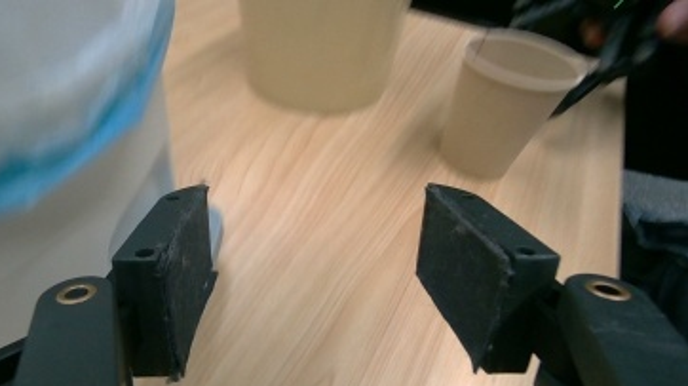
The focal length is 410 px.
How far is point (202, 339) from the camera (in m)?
0.21
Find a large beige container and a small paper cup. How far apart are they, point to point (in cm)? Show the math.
Large beige container: at (324, 48), depth ≈ 30.8 cm
Small paper cup: at (510, 101), depth ≈ 26.0 cm
Difference in the image plane ≈ 12.6 cm
Depth difference = 30.8 - 26.0 = 4.8 cm
Total distance = √(difference in the image plane² + depth difference²) = √(12.6² + 4.8²) = 13.5 cm
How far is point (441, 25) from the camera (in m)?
0.53
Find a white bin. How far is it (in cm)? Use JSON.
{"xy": [0, 236], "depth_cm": 11.2}
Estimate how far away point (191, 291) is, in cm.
9.2
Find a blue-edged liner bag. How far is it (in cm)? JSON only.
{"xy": [8, 105], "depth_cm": 8.6}
